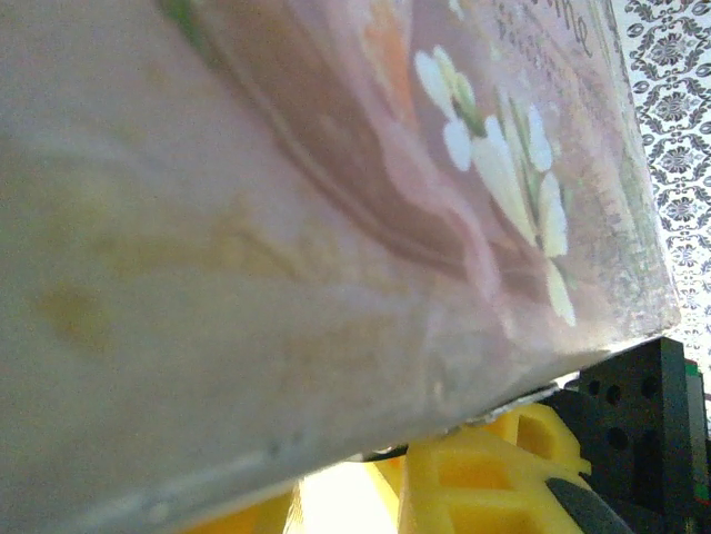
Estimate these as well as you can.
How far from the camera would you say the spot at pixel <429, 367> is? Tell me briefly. Estimated at 2.7 inches.
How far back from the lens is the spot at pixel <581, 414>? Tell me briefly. It's about 5.0 inches away.
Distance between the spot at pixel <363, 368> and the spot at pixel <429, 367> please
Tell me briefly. I get 0.5 inches.
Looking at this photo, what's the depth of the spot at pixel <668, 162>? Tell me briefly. I'd say 19.6 inches.
